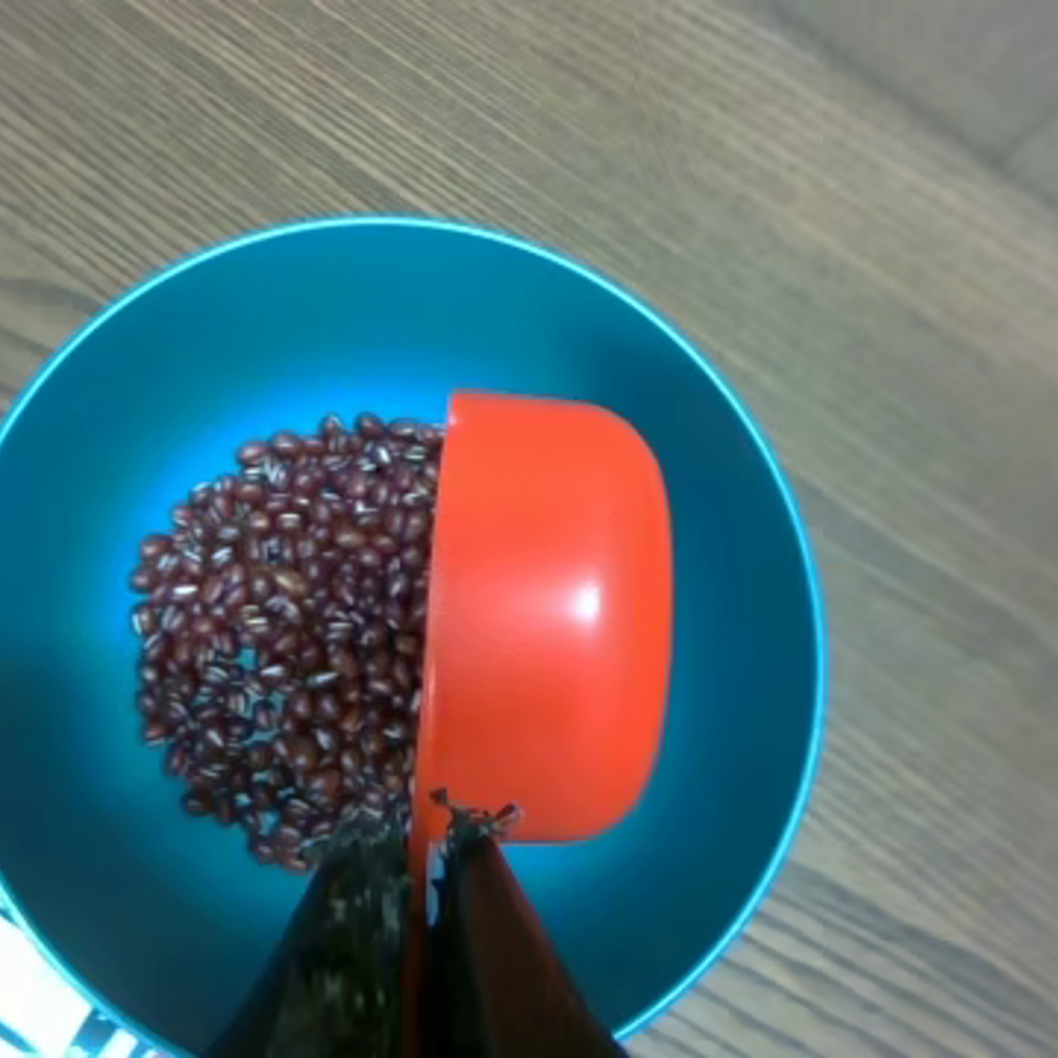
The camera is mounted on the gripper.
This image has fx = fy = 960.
Suppose the picture is shown in a mirror. Does the blue bowl located at (36, 530) then appear on the right?
Yes.

Sorting detections by x descending, would the blue bowl located at (36, 530) come before or after an object sitting exactly at the image centre?
After.

